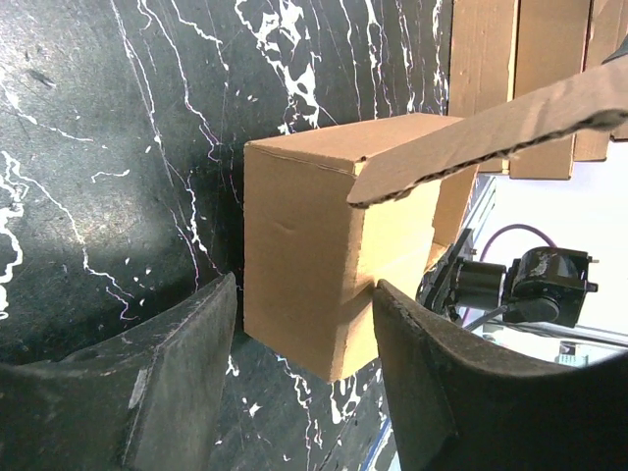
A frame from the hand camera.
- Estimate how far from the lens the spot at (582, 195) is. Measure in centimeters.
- ~64.1 centimetres
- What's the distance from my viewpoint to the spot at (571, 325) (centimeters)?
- ~42.3 centimetres
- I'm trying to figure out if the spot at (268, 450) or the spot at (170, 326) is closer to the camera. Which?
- the spot at (170, 326)
